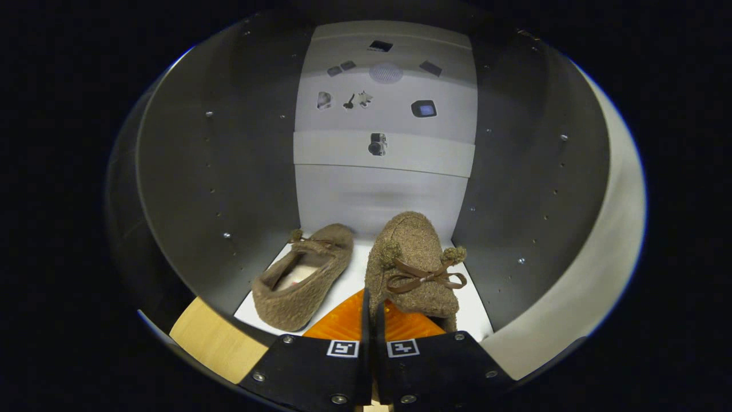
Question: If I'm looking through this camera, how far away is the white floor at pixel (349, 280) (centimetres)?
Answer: About 25.7cm from the camera.

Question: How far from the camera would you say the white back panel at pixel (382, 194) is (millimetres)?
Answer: Its depth is about 351mm.

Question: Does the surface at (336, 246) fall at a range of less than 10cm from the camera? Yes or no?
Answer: no

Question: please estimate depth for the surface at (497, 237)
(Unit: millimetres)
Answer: Looks like 220mm.

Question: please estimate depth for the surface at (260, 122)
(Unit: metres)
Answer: Roughly 0.205m from the viewpoint.

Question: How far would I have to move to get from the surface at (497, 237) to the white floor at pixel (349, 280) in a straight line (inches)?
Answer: I get 8.9in.

